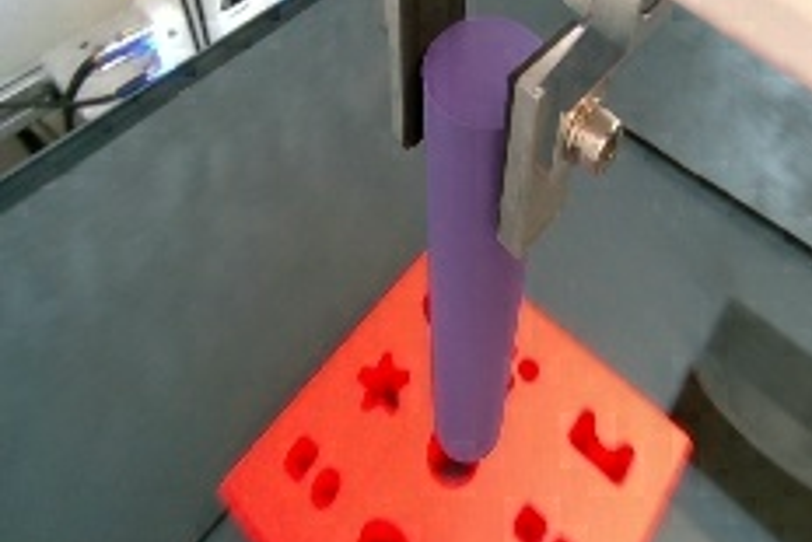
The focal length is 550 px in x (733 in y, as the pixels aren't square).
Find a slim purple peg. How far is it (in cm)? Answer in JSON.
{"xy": [474, 281], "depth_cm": 15.9}
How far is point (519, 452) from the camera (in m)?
0.375
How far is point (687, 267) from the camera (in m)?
0.519
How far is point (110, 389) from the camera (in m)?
0.363
